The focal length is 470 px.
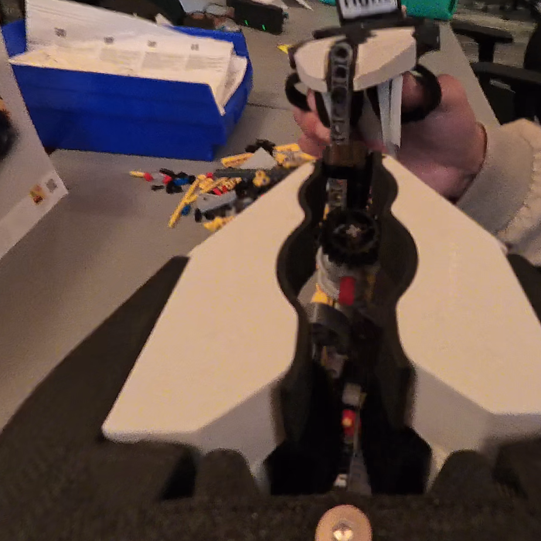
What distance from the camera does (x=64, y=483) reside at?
67 millimetres

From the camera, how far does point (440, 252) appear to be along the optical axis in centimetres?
9.2

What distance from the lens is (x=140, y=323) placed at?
3.41 inches

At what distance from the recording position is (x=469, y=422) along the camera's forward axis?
6.5 centimetres

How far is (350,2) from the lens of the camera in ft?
0.972

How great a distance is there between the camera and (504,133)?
349 millimetres

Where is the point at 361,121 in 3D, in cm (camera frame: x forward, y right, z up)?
(29.2, 6.1, 9.8)

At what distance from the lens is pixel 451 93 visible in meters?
0.280

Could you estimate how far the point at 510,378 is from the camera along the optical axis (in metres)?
0.068

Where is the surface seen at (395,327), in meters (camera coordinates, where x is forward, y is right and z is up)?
(0.078, 0.022, -0.009)

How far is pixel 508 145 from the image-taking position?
0.343 meters
